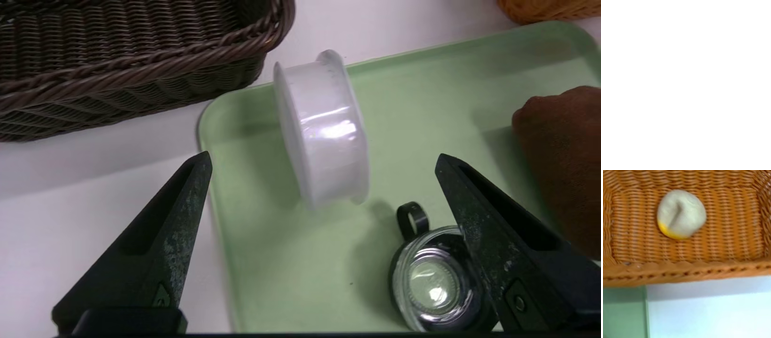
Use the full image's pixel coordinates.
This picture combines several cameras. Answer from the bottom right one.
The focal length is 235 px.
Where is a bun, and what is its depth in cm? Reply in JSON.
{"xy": [681, 214], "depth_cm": 30.7}
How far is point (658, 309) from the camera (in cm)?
33.4
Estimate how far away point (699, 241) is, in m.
0.337
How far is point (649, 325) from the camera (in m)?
0.329
